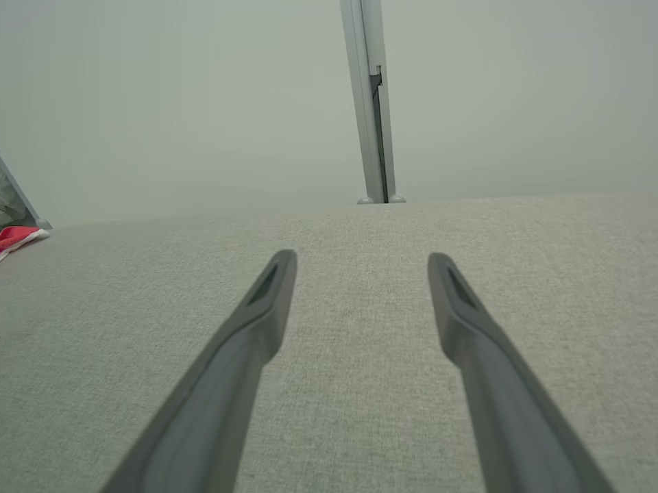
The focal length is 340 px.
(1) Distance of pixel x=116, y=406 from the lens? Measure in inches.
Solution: 9.0 inches
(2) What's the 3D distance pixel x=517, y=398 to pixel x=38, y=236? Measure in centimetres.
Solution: 68.6 centimetres
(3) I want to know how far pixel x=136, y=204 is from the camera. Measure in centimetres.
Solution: 91.5 centimetres
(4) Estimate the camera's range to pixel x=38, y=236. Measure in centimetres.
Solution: 54.8 centimetres
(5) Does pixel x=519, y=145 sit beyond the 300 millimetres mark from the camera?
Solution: Yes
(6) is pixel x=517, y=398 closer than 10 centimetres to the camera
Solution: Yes
